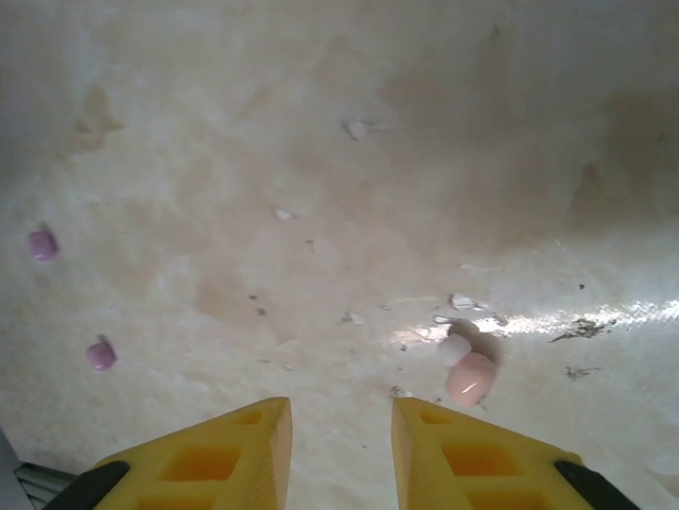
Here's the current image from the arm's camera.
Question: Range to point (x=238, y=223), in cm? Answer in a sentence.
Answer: The distance between the lens and point (x=238, y=223) is 19.6 cm.

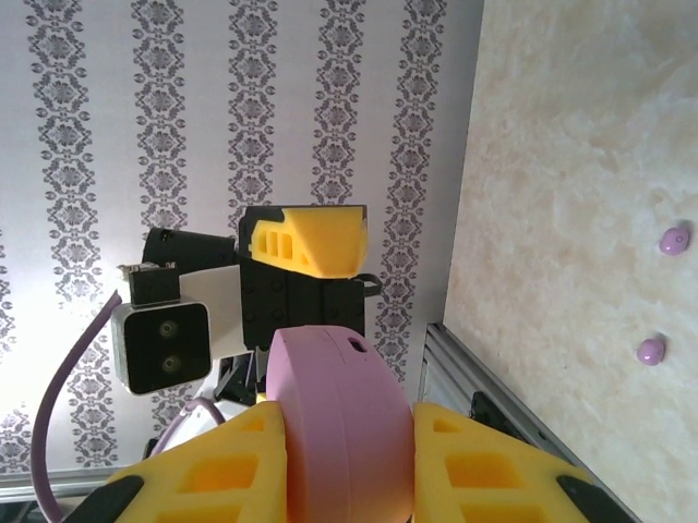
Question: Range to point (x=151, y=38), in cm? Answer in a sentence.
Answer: The distance between the lens and point (x=151, y=38) is 62.5 cm.

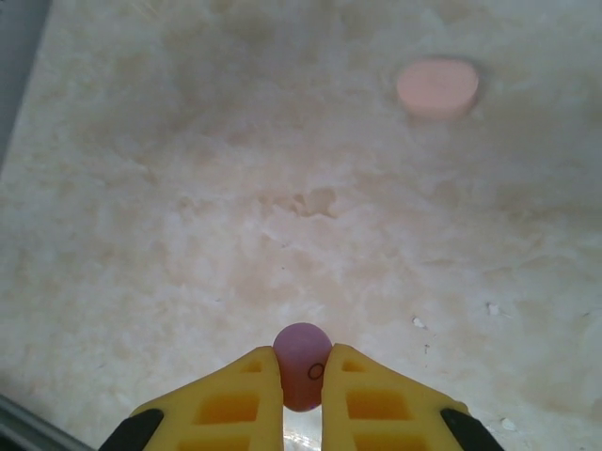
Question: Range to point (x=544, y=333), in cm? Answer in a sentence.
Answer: The distance between the lens and point (x=544, y=333) is 23.8 cm.

